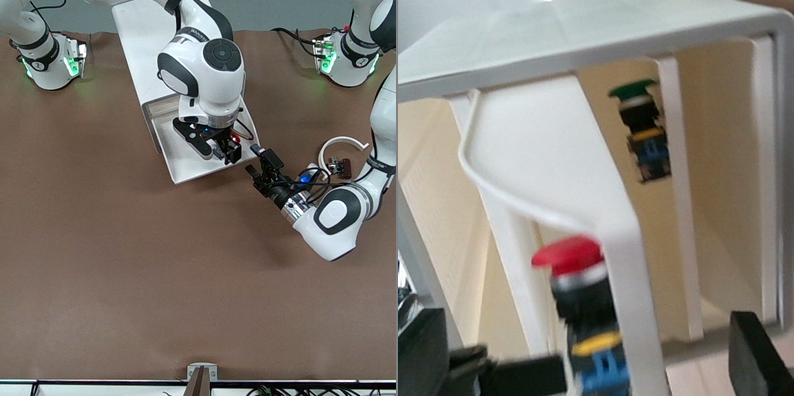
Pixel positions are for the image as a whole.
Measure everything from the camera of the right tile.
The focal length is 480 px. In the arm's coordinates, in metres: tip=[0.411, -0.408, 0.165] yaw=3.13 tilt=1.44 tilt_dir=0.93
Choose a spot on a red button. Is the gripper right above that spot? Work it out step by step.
Red button: at (569, 257)
Going straight down, the gripper lands at: (631, 325)
Gap right in the picture ≈ -0.039 m
Gap up in the picture ≈ -0.025 m, ignoring height (the point only appears above the landing spot because of the viewpoint)
Picture right, in the arm's axes = (cos(yaw), sin(yaw)) = (cos(3.13), sin(3.13)) = (-1.000, 0.012)
Picture up, in the arm's axes = (-sin(yaw), cos(yaw)) = (-0.012, -1.000)
Move = gap right · picture right + gap up · picture up = -0.039 · (-1.000, 0.012) + (-0.025) · (-0.012, -1.000) = (0.039, 0.025) m
Target = tip + move = (0.411, -0.408) + (0.039, 0.025) = (0.450, -0.383) m
Length of the move = √(0.039² + 0.025²) = 0.046 m
Lined up (within 0.02 m)? 0.046 ≥ 0.02, so no
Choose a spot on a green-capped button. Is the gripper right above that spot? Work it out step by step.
Green-capped button: at (632, 91)
Going straight down, the gripper lands at: (631, 325)
Gap right in the picture ≈ -0.189 m
Gap up in the picture ≈ -0.112 m, ignoring height (the point only appears above the landing spot because of the viewpoint)
Picture right, in the arm's axes = (cos(yaw), sin(yaw)) = (cos(3.13), sin(3.13)) = (-1.000, 0.012)
Picture up, in the arm's axes = (-sin(yaw), cos(yaw)) = (-0.012, -1.000)
Move = gap right · picture right + gap up · picture up = -0.189 · (-1.000, 0.012) + (-0.112) · (-0.012, -1.000) = (0.190, 0.110) m
Target = tip + move = (0.411, -0.408) + (0.190, 0.110) = (0.601, -0.298) m
Length of the move = √(0.190² + 0.110²) = 0.220 m
Lined up (within 0.02 m)? 0.220 ≥ 0.02, so no
